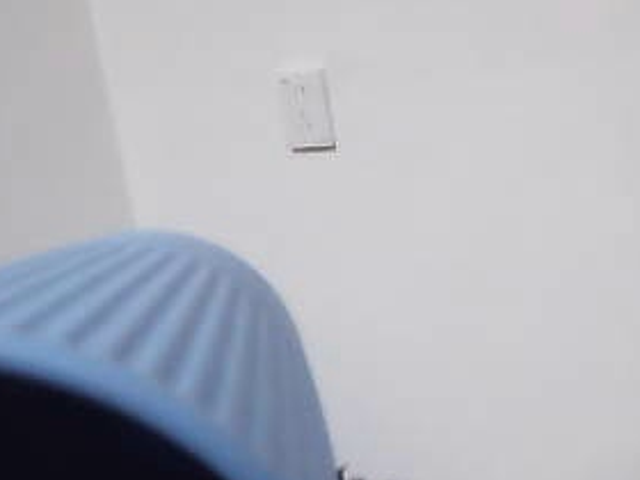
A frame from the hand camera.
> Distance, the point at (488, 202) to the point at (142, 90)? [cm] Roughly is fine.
They're about 56 centimetres apart.
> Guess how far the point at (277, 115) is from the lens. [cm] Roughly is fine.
That's 115 centimetres.
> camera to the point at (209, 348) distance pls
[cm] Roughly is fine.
Close to 11 centimetres.
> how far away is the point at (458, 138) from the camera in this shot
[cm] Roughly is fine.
Maybe 97 centimetres.
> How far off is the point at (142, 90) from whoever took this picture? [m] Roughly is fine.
Close to 1.34 metres.
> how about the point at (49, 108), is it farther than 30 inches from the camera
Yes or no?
yes
